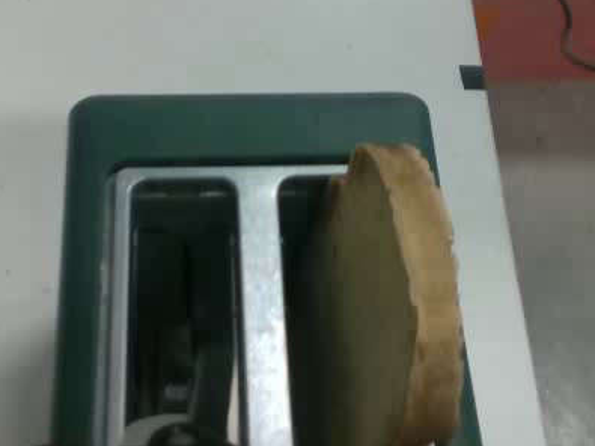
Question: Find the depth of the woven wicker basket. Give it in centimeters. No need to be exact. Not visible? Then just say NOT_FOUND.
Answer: NOT_FOUND

Question: point (x=509, y=5) vs point (x=318, y=366), which is further away
Answer: point (x=509, y=5)

Question: Locate the toaster and estimate the distance from the camera (centimeters). Not visible? Then just say NOT_FOUND.
Answer: (x=238, y=127), 31 cm

Question: Please determine how far apart point (x=592, y=238) and point (x=339, y=366) are. Give it in centimeters. No need to be exact.
Answer: 98

